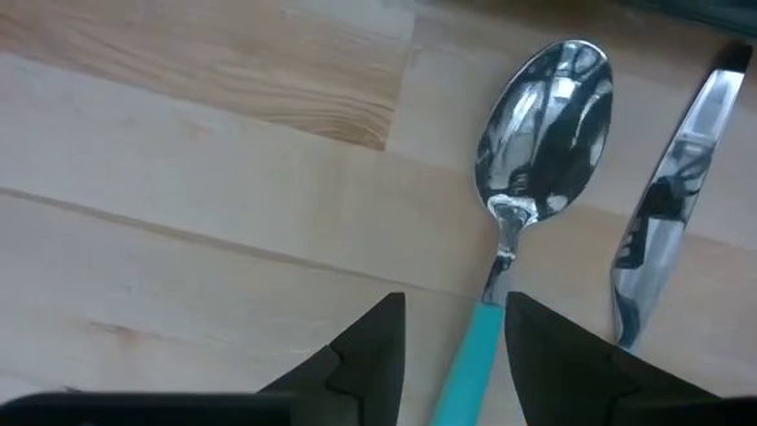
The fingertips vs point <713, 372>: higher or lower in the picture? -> higher
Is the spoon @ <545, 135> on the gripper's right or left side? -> right
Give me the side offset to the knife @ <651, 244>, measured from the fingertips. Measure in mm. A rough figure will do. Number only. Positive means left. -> -73
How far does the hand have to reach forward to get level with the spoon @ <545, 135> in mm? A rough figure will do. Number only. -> 32
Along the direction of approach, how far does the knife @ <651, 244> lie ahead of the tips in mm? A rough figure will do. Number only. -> 42
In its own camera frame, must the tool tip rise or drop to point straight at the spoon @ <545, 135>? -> up
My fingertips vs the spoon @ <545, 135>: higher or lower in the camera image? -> lower
